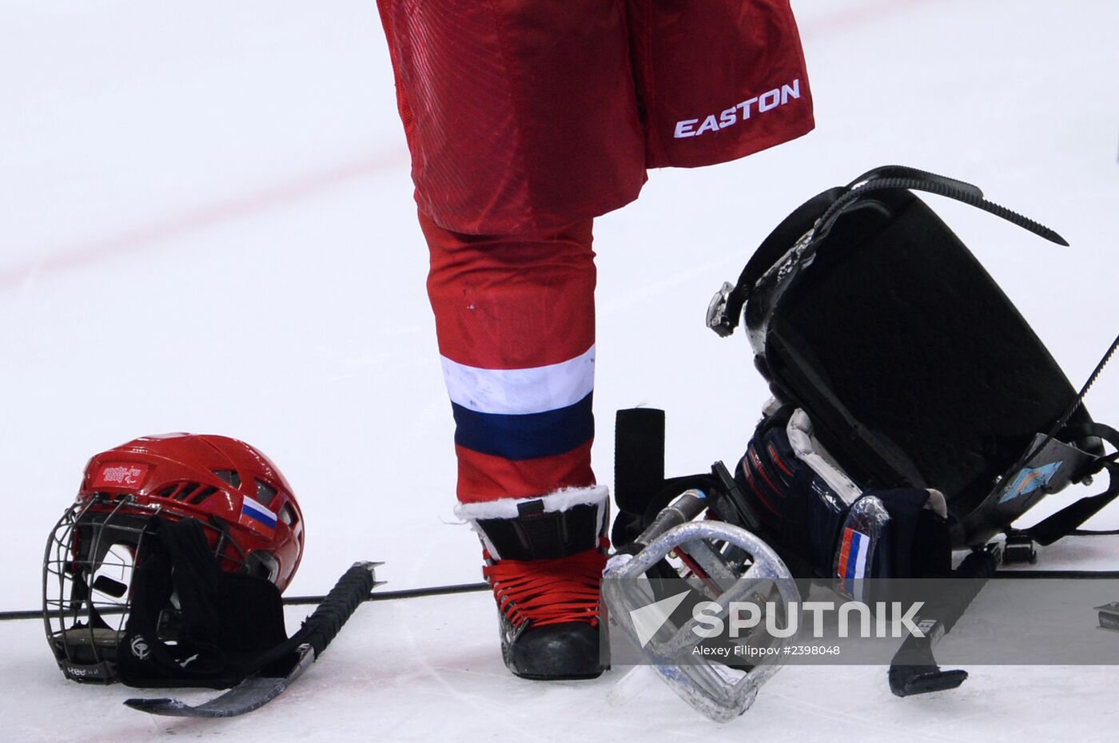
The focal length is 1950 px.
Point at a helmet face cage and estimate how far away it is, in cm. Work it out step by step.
Pixel: (103, 581)
Endpoints: (58, 664), (145, 505)
Size in pixels = sqrt((145 - 58)^2 + (664 - 505)^2) = 181 px
Real size: about 20.5 cm
Distance from the camera = focal length * real size / size in pixels = 1950 * 20.5 / 181 = 220.9 cm
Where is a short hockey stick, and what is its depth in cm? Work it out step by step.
Pixel: (281, 656)
Endpoints: (153, 714), (380, 564)
Size in pixels = sqrt((380 - 153)^2 + (714 - 564)^2) = 272 px
Real size: about 30.5 cm
Distance from the camera = focal length * real size / size in pixels = 1950 * 30.5 / 272 = 218.7 cm
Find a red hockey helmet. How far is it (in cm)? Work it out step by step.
Pixel: (125, 520)
Endpoints: (44, 605), (272, 464)
Size in pixels = sqrt((272 - 44)^2 + (605 - 464)^2) = 268 px
Real size: about 31.1 cm
Distance from the camera = focal length * real size / size in pixels = 1950 * 31.1 / 268 = 226.3 cm
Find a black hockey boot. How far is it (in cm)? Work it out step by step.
Pixel: (547, 578)
Endpoints: (536, 498), (559, 677)
Size in pixels = sqrt((559 - 536)^2 + (677 - 498)^2) = 180 px
Real size: about 20.4 cm
Distance from the camera = focal length * real size / size in pixels = 1950 * 20.4 / 180 = 221.0 cm
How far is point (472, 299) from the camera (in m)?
2.17
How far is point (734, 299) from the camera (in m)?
2.31
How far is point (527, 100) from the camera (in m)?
2.08
